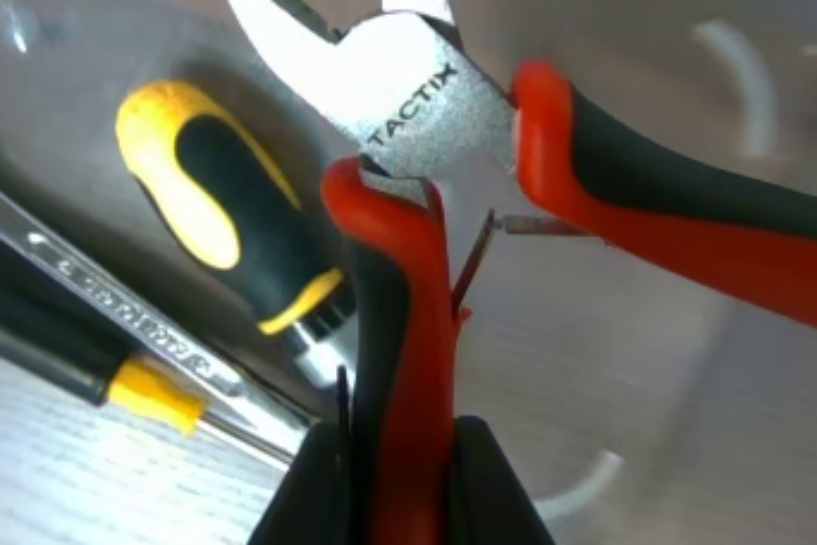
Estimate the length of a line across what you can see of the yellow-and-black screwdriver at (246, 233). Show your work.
True size ~ 2.8 cm
Edge pixels: (205, 266), (295, 195)
Size in the image = sqrt((295 - 205)**2 + (266 - 195)**2) = 115 px
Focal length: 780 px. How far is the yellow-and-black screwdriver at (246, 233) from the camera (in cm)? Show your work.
Distance = focal length * true size / size in the image = 780 * 2.8 / 115 = 19.0 cm
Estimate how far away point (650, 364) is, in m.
0.216
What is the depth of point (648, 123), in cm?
21.0
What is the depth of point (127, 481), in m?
0.219
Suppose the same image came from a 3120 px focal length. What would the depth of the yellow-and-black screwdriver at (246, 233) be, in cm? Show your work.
Distance = focal length * true size / size in the image = 3120 * 2.8 / 115 = 76.0 cm
